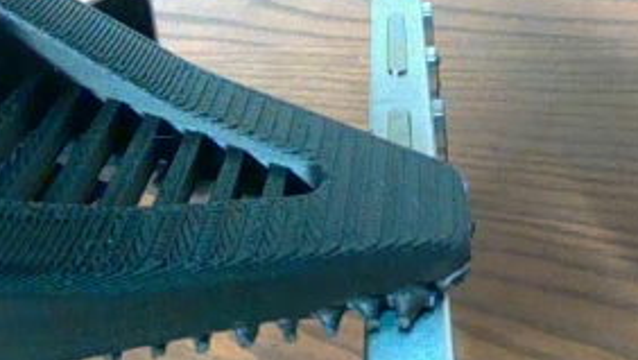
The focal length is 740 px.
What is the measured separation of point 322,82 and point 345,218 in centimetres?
35.7

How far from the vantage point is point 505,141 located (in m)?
0.334

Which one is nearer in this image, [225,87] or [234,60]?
[225,87]

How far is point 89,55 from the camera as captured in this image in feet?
0.261

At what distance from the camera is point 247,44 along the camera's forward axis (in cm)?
47.4

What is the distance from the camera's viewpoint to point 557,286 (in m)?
0.281

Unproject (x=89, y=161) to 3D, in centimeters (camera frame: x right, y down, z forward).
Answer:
(-2.2, -0.2, 7.5)

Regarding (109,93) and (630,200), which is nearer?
(109,93)

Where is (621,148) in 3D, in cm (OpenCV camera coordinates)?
(12.8, -1.4, 30.2)

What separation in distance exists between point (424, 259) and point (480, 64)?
1.040ft

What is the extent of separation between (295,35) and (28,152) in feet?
1.276

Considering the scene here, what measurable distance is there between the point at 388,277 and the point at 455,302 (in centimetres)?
24.4

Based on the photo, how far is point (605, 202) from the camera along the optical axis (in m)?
0.291

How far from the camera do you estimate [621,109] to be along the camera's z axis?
312 millimetres

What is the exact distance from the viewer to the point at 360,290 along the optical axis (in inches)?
2.54

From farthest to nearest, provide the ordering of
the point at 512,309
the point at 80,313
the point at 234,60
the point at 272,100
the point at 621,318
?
the point at 234,60, the point at 512,309, the point at 621,318, the point at 272,100, the point at 80,313

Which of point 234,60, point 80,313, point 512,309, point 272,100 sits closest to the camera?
point 80,313

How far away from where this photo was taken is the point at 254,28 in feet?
1.577

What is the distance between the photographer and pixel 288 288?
0.062 metres

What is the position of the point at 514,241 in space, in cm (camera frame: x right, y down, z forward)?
(8.3, 2.6, 30.2)

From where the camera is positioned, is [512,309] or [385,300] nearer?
[385,300]

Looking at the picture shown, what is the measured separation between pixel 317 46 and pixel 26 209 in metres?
0.390
